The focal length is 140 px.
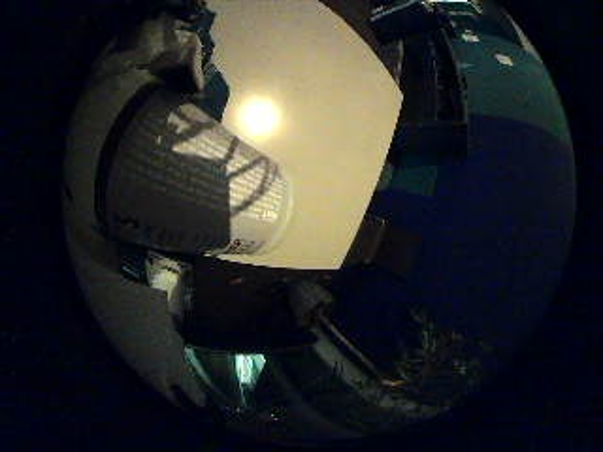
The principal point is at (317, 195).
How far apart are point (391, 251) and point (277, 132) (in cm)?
126.6

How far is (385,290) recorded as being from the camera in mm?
1113

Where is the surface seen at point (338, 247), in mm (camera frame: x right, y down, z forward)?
(62, 198, 463)

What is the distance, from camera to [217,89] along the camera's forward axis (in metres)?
0.180

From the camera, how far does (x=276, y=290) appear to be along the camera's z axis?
1.388 meters

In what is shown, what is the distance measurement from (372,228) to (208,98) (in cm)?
124.9

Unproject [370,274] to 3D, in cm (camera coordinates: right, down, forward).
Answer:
(53.6, 90.0, 132.6)

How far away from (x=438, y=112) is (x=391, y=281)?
152.8 cm

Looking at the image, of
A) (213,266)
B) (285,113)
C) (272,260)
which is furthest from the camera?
(213,266)

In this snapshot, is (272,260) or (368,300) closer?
(272,260)

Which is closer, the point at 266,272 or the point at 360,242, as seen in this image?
the point at 360,242

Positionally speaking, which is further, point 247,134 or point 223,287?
point 223,287

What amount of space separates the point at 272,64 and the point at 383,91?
44.6cm

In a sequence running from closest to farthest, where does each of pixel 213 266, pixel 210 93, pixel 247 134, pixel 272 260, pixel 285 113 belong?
pixel 210 93 < pixel 247 134 < pixel 285 113 < pixel 272 260 < pixel 213 266

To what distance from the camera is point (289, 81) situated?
0.277 meters

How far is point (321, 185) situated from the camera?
37.9 cm

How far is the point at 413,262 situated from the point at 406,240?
0.227 m

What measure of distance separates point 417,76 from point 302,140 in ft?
5.038

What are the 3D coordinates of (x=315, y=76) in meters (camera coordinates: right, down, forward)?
(-0.012, -0.297, 0.309)

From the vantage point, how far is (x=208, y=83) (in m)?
0.167

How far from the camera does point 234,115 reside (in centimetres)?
23.3

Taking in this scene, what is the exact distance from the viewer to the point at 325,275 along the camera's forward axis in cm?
174.9

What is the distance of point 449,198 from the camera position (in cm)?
89.2
